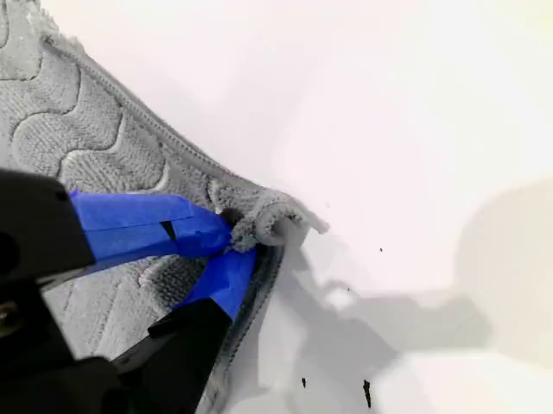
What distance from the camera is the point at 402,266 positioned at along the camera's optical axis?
0.347ft

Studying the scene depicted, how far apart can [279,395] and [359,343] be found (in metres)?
0.04

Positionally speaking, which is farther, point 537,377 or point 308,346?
point 308,346

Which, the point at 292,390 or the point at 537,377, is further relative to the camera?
the point at 292,390

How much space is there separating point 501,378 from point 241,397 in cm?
8.5

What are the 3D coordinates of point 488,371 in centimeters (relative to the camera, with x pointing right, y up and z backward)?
(5.4, -4.2, -10.1)

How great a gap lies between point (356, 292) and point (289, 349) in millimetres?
32

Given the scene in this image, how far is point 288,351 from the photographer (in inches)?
5.03

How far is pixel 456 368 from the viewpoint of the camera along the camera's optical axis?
10.5cm

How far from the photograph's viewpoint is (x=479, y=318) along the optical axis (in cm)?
9.9

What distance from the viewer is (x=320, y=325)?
12.0 centimetres

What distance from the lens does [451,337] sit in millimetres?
104

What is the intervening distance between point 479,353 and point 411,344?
1.7 centimetres

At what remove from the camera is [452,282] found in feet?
0.33

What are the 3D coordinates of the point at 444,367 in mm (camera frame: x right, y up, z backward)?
(45, -44, -106)

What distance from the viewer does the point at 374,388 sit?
11.7 cm

